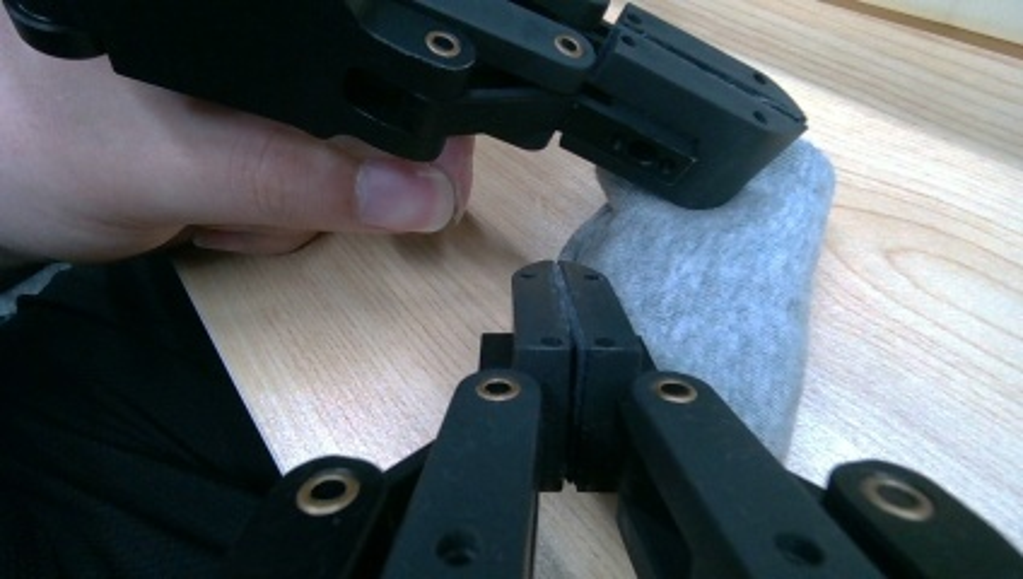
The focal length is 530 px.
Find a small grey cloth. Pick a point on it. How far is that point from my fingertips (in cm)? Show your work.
Where the fingertips would meet: at (552, 319), depth: about 11.2 cm
Small grey cloth: at (725, 290), depth: about 9.2 cm
Ahead = object depth - fingertip depth = 9.2 - 11.2 = -2.0 cm
Right of the fingertips: about 2.9 cm
Down from the fingertips: about -0.6 cm
Distance = sqrt(ahead^2 + right^2 + down^2) = sqrt((-2.0)^2 + 2.9^2 + (-0.6)^2) = 3.6 cm
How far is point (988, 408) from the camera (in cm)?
10.0
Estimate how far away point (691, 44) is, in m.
0.096
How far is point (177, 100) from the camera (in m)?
0.094
